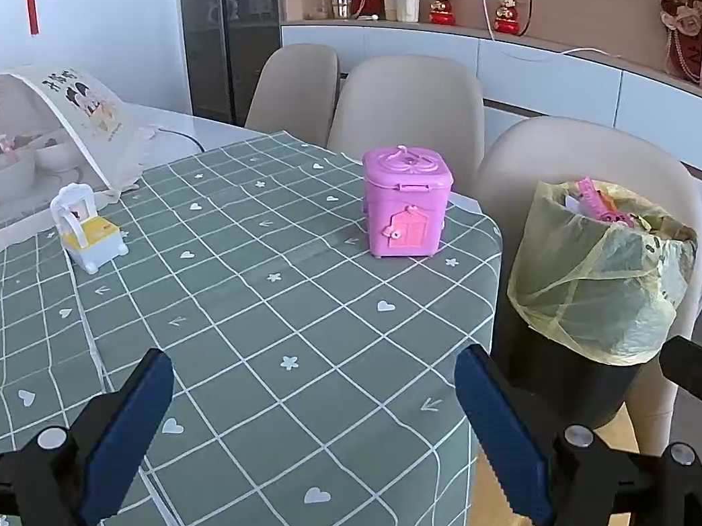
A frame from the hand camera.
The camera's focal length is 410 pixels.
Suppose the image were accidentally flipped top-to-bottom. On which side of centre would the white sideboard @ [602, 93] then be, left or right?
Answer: right
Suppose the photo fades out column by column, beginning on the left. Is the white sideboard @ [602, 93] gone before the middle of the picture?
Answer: no
